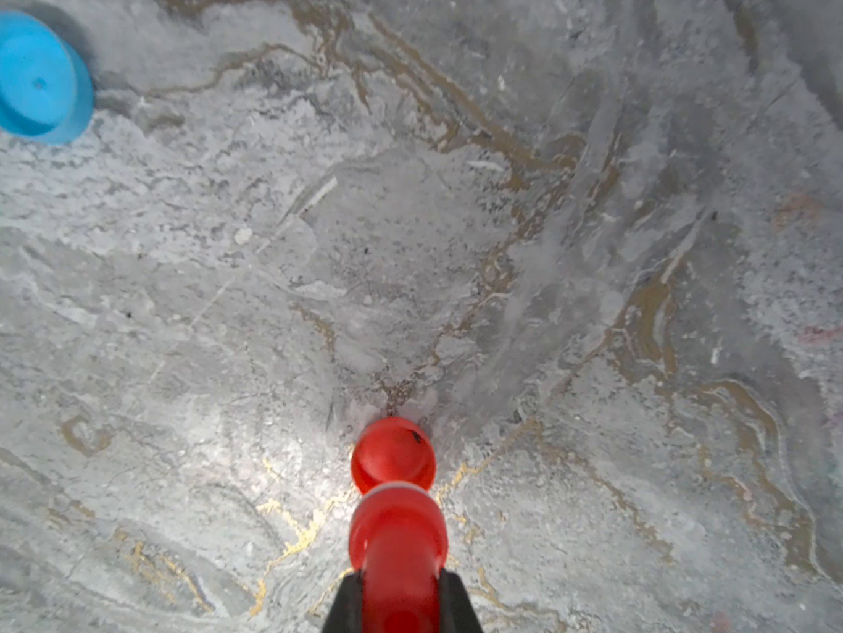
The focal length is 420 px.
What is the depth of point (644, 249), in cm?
12.5
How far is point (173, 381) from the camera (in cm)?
12.8
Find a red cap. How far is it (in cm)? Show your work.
Location: (394, 452)
Edges: (351, 457), (435, 452)
Apparent size = sqrt((435 - 351)^2 + (457 - 452)^2) = 84 px
Actual size ≈ 2.6 cm
Distance from the camera = focal length * actual size / apparent size = 420 * 2.6 / 84 = 13.0 cm
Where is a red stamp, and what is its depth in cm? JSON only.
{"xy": [398, 532], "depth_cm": 9.3}
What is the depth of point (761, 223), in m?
0.125
